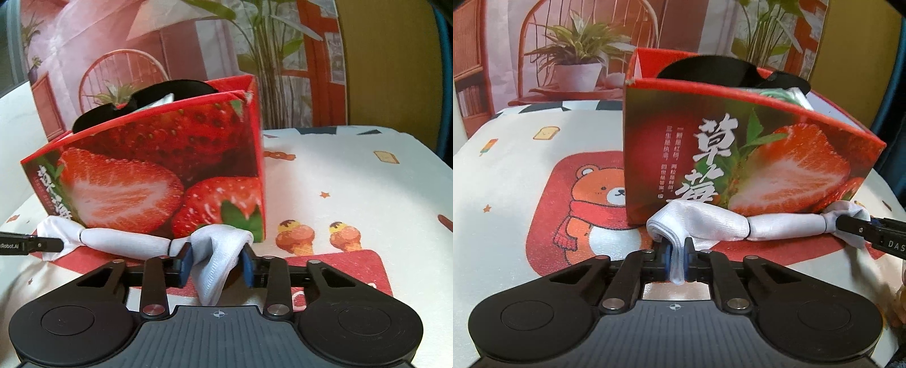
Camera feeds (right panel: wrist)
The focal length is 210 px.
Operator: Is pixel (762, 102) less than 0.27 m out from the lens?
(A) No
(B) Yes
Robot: B
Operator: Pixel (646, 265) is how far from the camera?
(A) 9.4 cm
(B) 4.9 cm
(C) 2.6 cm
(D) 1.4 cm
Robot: A
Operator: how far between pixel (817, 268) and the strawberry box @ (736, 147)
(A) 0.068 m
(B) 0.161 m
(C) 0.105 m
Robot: B
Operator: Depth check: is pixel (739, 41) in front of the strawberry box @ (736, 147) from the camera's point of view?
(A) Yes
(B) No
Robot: B
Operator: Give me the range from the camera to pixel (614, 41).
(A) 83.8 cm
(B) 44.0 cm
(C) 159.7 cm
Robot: B
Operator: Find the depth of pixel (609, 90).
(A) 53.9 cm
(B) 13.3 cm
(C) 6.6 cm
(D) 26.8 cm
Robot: A
